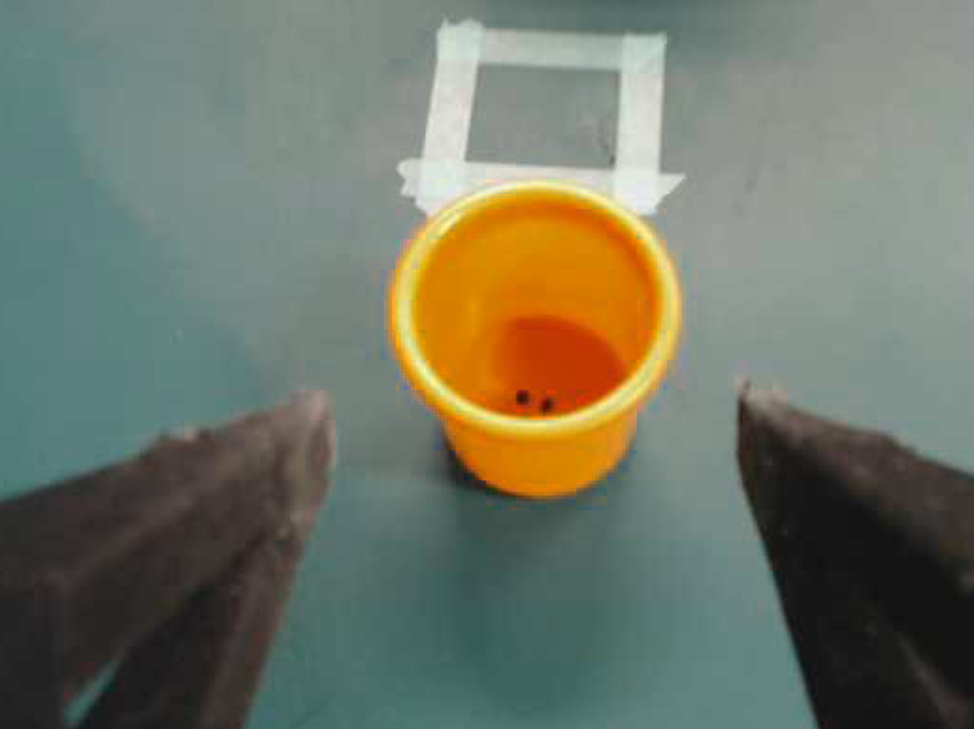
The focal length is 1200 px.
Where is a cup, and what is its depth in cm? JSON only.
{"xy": [535, 294], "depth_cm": 28.7}
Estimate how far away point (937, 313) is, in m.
0.300
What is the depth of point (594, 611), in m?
0.268
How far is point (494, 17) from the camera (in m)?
0.346
